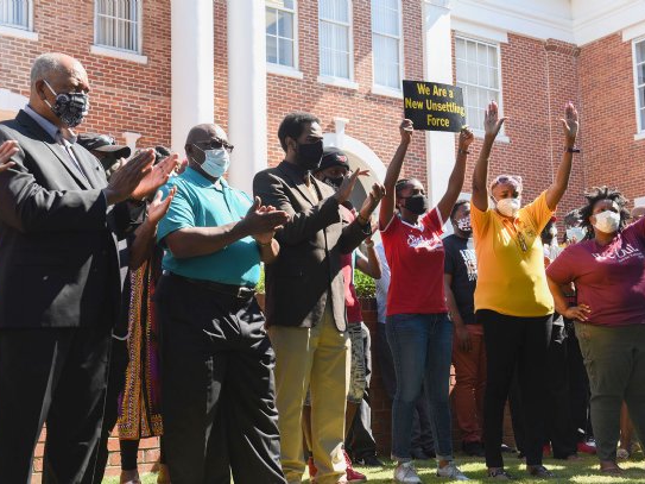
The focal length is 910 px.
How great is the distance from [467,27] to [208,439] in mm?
15549

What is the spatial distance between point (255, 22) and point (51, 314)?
11.3m

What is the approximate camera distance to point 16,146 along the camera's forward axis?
133 inches

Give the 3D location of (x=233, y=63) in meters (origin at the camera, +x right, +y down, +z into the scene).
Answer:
(-1.37, -2.75, 14.06)

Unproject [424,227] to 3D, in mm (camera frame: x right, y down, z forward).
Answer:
(698, -97, 6251)

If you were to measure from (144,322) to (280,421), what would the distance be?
973 millimetres

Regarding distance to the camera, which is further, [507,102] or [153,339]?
[507,102]

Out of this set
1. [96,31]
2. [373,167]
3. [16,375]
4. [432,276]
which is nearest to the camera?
[16,375]

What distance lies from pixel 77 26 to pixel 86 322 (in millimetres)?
10858

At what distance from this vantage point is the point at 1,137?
3577 mm

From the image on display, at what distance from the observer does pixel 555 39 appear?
19.8m

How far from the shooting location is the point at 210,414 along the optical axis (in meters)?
4.26

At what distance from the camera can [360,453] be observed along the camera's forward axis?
6.88 m

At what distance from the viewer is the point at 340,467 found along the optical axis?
16.5 ft

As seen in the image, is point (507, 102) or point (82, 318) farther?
point (507, 102)

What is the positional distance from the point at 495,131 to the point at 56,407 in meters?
3.59

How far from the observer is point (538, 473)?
6.27 m

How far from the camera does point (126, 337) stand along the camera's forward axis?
4893 mm

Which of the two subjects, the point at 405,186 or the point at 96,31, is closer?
the point at 405,186

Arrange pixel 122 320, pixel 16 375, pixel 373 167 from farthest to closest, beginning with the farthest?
pixel 373 167 → pixel 122 320 → pixel 16 375

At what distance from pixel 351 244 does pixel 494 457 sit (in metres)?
2.01

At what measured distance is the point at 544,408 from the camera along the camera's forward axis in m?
6.40

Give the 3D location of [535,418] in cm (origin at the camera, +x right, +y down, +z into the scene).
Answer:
(146, 121, 631)
